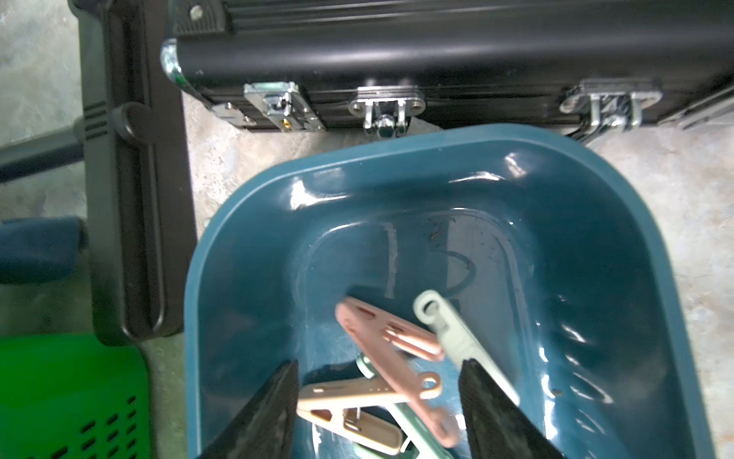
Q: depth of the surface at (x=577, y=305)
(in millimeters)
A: About 118 millimeters.
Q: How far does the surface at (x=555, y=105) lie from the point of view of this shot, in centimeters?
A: About 12.1 centimeters.
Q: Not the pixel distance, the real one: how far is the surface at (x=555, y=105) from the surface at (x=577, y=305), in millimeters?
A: About 87 millimeters.
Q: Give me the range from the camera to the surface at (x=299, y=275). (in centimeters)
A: About 15.4 centimeters.
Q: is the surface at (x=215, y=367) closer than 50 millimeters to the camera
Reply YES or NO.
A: NO.
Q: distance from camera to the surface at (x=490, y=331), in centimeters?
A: About 14.3 centimeters.
